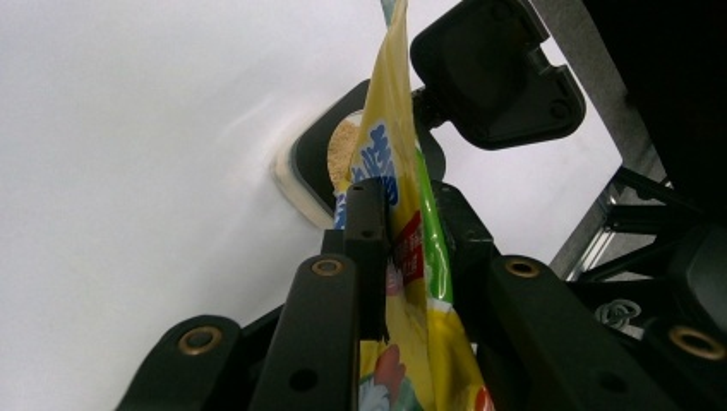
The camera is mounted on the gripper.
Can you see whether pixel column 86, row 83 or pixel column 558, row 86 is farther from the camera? Pixel column 86, row 83.
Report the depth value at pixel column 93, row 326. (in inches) 8.7 inches.
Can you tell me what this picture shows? A black gripper holds a mostly yellow plastic packet over a white surface, with a dark container with an open lid and tan contents behind it.
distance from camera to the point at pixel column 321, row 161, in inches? 7.5 inches.
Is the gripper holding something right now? Yes, it is holding a colourful plastic packet.
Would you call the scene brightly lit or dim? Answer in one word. Dim
